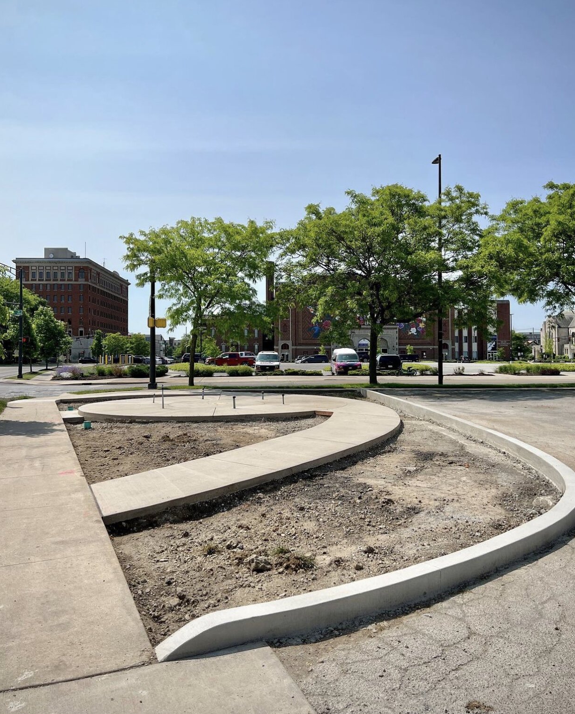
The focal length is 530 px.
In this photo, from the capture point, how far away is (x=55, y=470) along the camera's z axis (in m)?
7.48

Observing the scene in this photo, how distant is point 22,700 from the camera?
8.68 feet

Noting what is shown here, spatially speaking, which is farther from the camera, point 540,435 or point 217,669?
point 540,435

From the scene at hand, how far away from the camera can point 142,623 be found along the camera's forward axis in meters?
3.38

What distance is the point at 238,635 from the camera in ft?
10.6

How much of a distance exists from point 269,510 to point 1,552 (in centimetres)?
257

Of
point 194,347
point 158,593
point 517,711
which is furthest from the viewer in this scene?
point 194,347

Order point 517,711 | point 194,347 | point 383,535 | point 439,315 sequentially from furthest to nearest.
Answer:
point 194,347, point 439,315, point 383,535, point 517,711

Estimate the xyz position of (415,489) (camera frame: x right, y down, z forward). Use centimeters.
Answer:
(161, 166, 657)

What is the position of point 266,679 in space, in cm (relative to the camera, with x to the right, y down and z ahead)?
(-11, 175, 284)

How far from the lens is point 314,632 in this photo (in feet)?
11.1

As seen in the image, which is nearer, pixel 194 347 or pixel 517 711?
pixel 517 711

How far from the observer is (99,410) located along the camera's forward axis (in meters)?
13.7

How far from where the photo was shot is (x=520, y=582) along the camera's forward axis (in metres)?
4.03

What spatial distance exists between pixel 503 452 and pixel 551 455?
0.76m

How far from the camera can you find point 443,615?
3.55 meters

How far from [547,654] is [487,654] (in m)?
0.35

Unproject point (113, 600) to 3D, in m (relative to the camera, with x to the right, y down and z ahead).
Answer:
(-1.21, 1.69, 3.65)

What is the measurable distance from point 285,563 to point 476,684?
1821 mm

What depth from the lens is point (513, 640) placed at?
3.20 meters

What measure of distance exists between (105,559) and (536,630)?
3.26 meters

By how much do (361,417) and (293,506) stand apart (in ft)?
20.9

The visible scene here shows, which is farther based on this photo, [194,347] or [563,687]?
[194,347]
